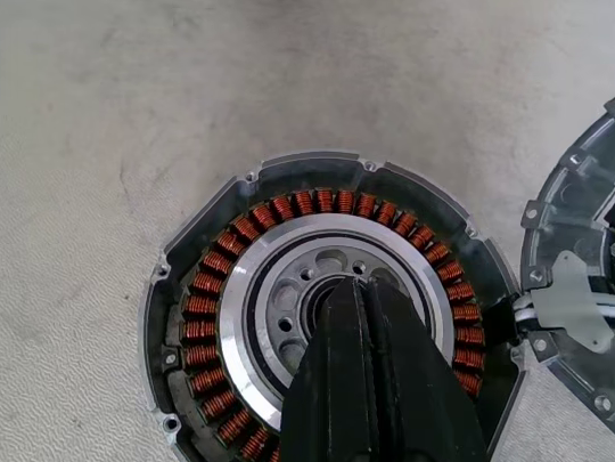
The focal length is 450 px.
| Distance (the surface at [506, 396], the surface at [465, 220]) (centimetres) | 4.3 |
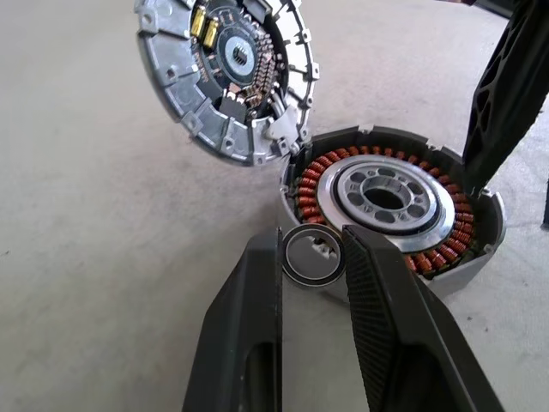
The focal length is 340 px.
| Distance (the surface at [190, 192], the surface at [153, 151]) (centimetres) | 4.7 |
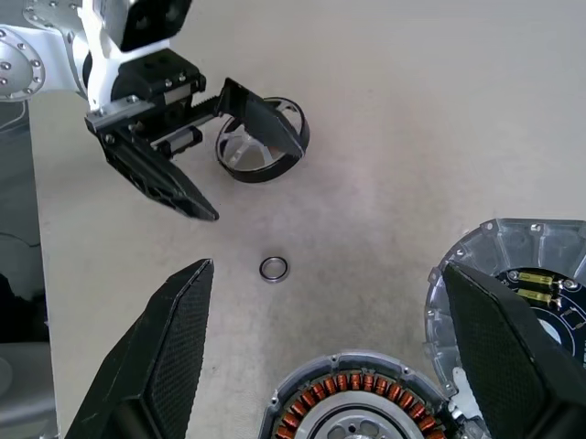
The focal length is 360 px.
| Distance (the surface at [129, 93], the surface at [112, 360]) (centimetres) | 18.0 |
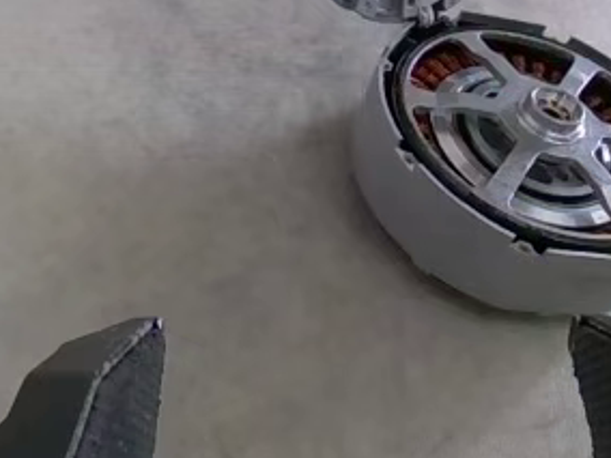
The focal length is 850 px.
| Distance (the surface at [201, 388], the surface at [547, 364]) (centimetres) | 9.1 |
